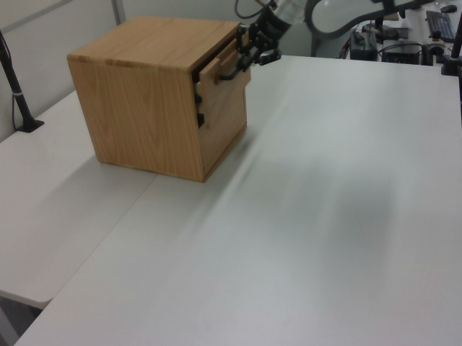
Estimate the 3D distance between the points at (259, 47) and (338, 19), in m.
0.26
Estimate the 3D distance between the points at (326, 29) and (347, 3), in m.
0.06
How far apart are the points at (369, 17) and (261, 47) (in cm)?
29.4
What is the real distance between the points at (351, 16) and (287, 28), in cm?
20.1
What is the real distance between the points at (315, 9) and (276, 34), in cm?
17.2
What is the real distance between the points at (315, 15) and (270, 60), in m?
0.24
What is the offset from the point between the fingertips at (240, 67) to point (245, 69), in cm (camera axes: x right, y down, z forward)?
1.3, 0.8, -1.1
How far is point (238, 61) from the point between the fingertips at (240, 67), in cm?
2.3
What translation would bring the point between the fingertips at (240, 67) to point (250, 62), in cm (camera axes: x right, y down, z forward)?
2.5, -0.6, -2.8
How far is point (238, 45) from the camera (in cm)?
108.9
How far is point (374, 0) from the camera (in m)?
0.83
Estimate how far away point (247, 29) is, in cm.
106.3
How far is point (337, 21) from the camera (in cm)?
86.2
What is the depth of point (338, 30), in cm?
87.7
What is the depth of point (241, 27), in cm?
106.6
